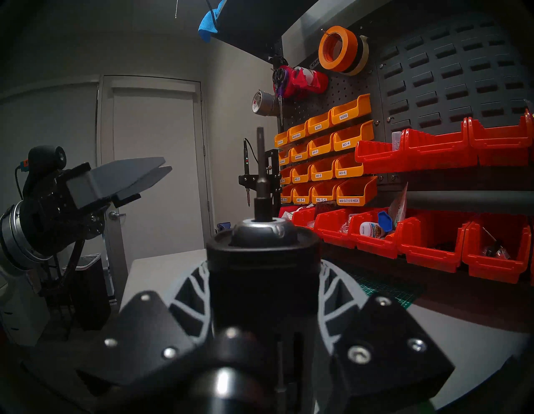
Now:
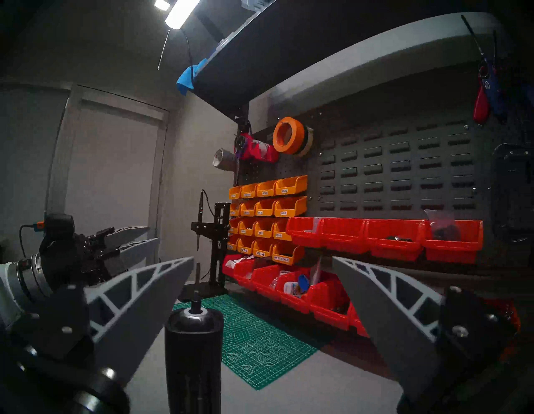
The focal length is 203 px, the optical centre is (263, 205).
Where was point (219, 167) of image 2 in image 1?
[259, 113]
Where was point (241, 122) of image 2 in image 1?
[276, 61]
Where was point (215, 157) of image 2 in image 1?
[254, 103]
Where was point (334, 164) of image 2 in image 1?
[402, 73]
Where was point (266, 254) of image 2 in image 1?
[329, 198]
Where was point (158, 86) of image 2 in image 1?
[184, 59]
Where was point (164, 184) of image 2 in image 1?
[209, 156]
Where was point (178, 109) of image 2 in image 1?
[208, 77]
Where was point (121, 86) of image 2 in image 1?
[148, 67]
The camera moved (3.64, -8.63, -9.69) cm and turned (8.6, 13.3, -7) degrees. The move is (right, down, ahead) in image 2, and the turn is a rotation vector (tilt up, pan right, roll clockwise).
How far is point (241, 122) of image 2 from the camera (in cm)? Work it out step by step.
Same point in image 1: (276, 61)
Lens distortion: too large to triangulate
Depth ≈ 106.0 cm
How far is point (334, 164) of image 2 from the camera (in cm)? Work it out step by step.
Same point in image 1: (402, 73)
Lens distortion: too large to triangulate
Depth ≈ 64.1 cm
